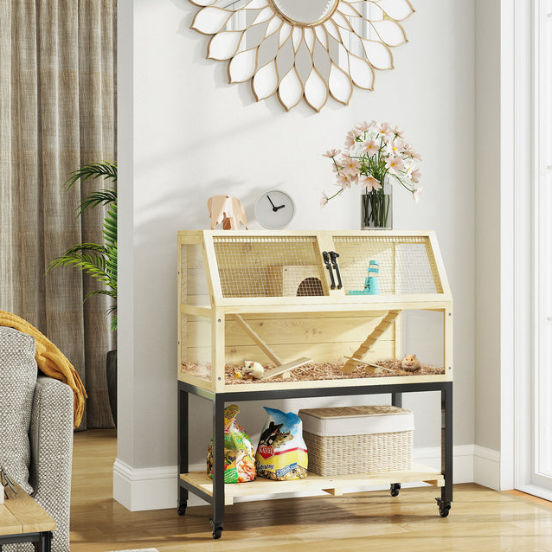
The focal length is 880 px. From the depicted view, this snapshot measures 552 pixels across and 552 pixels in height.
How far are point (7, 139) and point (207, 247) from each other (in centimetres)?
245

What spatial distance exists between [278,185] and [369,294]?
2.09 ft

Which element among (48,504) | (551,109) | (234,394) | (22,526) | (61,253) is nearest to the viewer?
(22,526)

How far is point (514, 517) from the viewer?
135 inches

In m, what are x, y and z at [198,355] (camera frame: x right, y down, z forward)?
(-0.30, 0.30, 3.36)

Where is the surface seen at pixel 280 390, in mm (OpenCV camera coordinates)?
(18, 424, 3257)

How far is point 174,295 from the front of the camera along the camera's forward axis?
3.59 m

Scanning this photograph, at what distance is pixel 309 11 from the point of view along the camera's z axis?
12.3 feet

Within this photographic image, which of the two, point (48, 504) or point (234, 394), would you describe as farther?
point (234, 394)

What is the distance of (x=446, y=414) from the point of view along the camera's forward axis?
3531mm

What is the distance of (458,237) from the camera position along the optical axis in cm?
404

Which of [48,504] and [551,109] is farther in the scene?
[551,109]

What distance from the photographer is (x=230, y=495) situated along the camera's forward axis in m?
3.18

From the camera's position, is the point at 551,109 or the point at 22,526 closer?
the point at 22,526

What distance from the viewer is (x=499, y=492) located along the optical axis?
3844mm

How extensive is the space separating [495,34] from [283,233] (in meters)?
1.43

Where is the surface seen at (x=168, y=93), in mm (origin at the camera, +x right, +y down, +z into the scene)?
(-437, -743, 3566)

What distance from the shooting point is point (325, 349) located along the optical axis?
3.62 metres

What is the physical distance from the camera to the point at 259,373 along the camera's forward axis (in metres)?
3.26

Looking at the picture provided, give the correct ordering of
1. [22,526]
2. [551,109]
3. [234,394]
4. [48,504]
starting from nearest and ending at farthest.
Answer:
1. [22,526]
2. [48,504]
3. [234,394]
4. [551,109]

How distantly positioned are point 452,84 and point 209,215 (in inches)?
52.3

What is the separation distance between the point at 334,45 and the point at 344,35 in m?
0.07

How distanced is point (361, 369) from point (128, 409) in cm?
97
